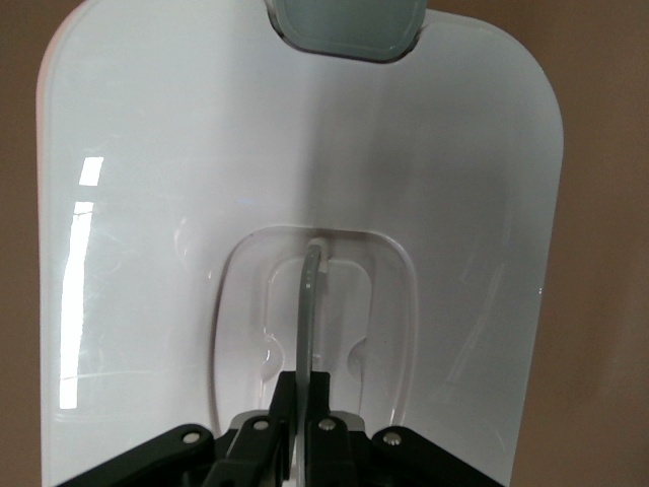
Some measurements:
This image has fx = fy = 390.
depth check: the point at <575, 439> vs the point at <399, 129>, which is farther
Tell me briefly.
The point at <575, 439>, by depth.
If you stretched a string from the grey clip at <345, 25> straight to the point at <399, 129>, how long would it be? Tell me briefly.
Just about 54 mm.
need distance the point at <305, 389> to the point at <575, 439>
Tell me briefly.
They're about 386 mm apart.
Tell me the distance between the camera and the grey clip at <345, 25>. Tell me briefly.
That's 179 mm.
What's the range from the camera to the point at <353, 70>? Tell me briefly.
About 187 mm.
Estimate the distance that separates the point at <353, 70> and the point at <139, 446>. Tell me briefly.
173 mm or so.
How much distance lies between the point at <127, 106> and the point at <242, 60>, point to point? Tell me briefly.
55 mm or so.
